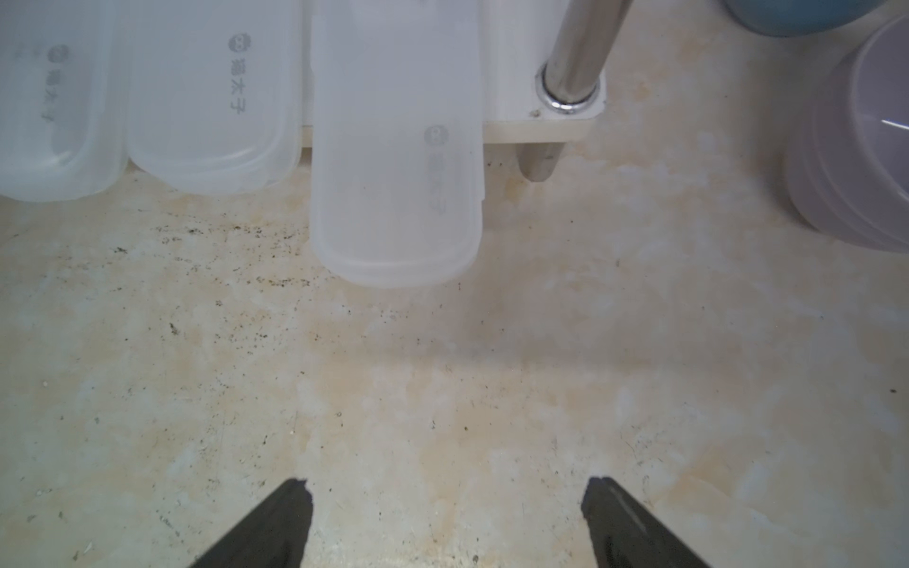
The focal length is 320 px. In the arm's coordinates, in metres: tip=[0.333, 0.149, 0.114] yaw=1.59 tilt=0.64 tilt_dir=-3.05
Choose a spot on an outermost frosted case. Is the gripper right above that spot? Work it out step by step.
Outermost frosted case: pixel (396, 211)
Going straight down, the gripper lands at: (459, 419)
Gap right in the image ≈ -0.025 m
Gap up in the image ≈ 0.091 m
Image right, in the arm's axes = (cos(yaw), sin(yaw)) = (cos(1.59), sin(1.59)) = (-0.019, 1.000)
Image up, in the arm's axes = (-sin(yaw), cos(yaw)) = (-1.000, -0.019)
Move = gap right × image right + gap up × image up = -0.025 × (-0.019, 1.000) + 0.091 × (-1.000, -0.019) = (-0.091, -0.027) m
New position = tip + move = (0.333, 0.149) + (-0.091, -0.027) = (0.242, 0.122) m
Distance to move = √((-0.091)² + (-0.027)²) = 0.095 m
Lined up (within 0.02 m)? 0.095 ≥ 0.02, so no
